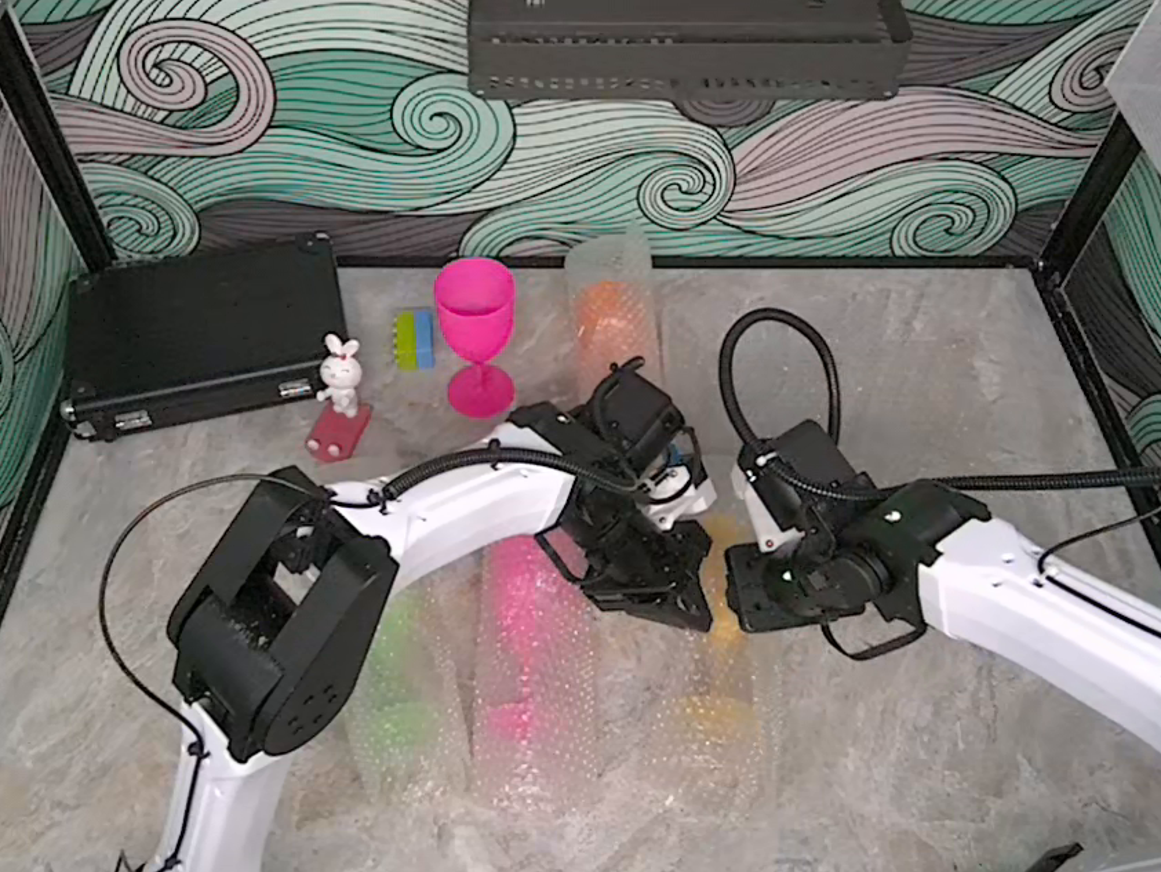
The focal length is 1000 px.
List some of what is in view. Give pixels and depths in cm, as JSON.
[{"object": "black case box", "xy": [255, 323], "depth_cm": 116.0}, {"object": "green blue small block", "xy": [411, 335], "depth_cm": 116.4}]
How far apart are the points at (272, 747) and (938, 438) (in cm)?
79.6
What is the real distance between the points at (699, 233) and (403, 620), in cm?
62.2
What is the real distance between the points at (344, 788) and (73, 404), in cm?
47.1
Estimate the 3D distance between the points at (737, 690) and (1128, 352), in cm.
66.9
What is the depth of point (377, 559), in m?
0.521
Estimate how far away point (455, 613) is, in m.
0.946
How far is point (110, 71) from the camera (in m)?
1.078
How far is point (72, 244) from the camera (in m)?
1.213
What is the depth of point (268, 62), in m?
1.074
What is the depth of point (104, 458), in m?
1.050
